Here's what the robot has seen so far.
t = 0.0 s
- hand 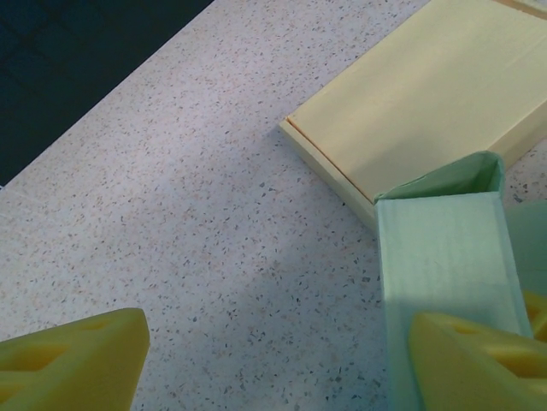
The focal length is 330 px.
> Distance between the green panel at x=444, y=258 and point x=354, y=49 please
235 millimetres
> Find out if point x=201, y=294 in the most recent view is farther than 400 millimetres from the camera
no
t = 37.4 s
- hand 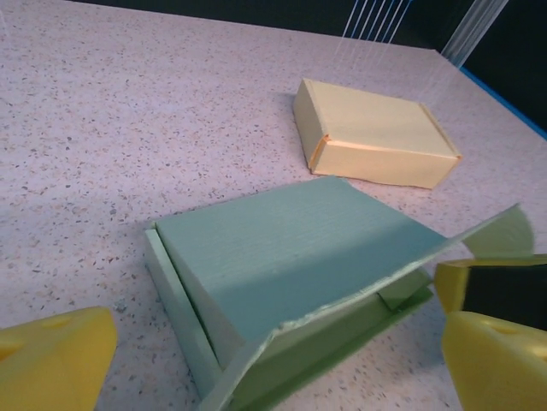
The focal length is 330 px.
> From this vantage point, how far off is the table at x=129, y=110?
308 millimetres
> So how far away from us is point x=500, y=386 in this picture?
70 millimetres
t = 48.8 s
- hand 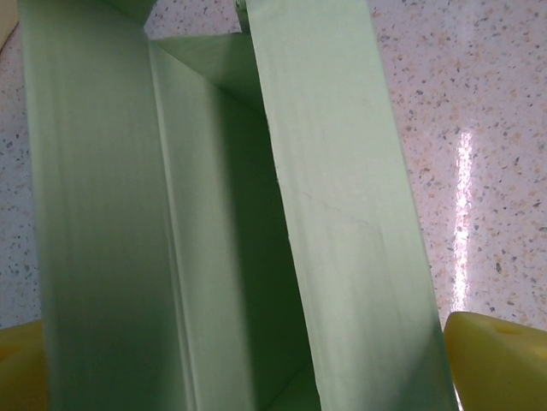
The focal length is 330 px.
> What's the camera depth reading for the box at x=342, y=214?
85 millimetres
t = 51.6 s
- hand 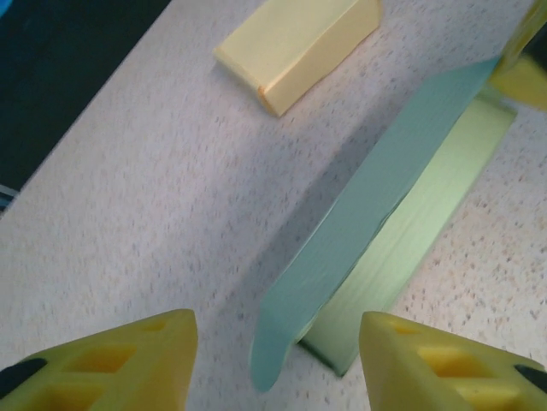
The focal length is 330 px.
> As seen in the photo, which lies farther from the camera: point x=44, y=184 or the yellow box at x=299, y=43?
point x=44, y=184
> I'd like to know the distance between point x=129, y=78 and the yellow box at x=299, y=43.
300 millimetres
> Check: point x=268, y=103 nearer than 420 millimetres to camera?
yes
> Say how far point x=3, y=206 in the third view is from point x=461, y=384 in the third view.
264 millimetres
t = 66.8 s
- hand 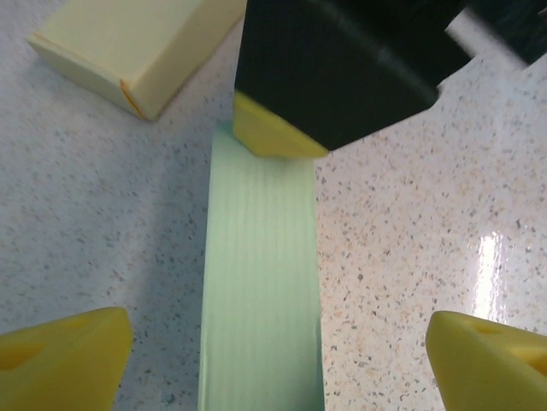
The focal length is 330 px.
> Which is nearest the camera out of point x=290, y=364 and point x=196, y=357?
point x=290, y=364
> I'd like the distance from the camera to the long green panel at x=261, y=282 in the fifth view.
113 millimetres
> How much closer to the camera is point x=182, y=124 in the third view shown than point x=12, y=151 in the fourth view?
353 millimetres
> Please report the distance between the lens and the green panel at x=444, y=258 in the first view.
100 millimetres
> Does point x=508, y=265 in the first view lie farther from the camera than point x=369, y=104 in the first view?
no
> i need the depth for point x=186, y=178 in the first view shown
292 millimetres
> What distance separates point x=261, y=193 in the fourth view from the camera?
321 millimetres
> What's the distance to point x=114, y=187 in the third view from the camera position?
87 millimetres
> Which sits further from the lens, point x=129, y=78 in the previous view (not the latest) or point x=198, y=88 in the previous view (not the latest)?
point x=129, y=78 in the previous view (not the latest)
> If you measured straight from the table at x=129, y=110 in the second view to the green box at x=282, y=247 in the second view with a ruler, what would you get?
219 millimetres
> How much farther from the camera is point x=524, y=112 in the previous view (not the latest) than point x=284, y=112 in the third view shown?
161 millimetres
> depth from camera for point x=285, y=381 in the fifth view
102 millimetres
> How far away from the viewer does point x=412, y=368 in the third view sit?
79 millimetres
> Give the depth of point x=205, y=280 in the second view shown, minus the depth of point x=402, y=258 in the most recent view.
-60 millimetres
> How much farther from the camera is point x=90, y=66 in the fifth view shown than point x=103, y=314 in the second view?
150 millimetres
